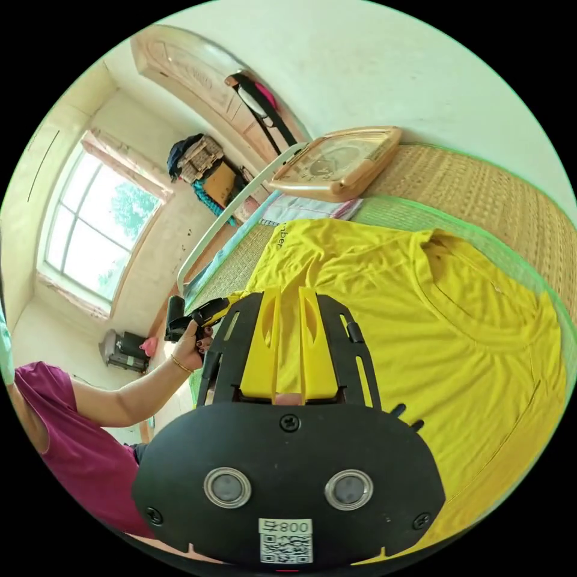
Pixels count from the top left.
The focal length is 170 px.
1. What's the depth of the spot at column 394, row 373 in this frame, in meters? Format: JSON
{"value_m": 0.210}
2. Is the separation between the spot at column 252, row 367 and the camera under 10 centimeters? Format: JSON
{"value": true}
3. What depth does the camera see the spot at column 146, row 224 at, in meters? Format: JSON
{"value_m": 2.037}
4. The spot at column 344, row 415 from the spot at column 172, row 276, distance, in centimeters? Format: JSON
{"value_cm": 357.5}
